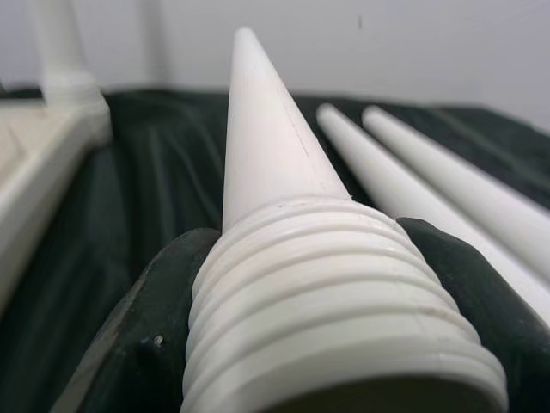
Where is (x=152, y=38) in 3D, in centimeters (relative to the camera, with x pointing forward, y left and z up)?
(49.1, 17.2, 23.0)

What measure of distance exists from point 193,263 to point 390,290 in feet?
0.12

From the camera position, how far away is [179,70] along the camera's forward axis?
0.51m

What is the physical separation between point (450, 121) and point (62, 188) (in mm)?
437

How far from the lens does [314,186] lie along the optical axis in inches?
3.30

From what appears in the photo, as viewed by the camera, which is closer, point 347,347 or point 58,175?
point 347,347

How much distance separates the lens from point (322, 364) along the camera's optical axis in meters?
0.05

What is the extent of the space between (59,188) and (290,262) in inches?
9.60

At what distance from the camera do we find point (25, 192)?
20.5cm

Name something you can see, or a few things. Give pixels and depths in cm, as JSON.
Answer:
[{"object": "white table leg", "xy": [265, 163], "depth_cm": 9.3}]

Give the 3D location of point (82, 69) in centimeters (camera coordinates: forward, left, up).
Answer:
(33.1, 18.3, 12.6)

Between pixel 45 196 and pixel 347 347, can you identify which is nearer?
pixel 347 347

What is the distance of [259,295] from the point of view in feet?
0.20

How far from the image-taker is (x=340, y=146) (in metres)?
0.31

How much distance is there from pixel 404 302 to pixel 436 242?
20 millimetres

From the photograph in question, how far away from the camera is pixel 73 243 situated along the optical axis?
0.669 ft

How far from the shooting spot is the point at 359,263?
0.06 metres

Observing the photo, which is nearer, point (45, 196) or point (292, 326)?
point (292, 326)
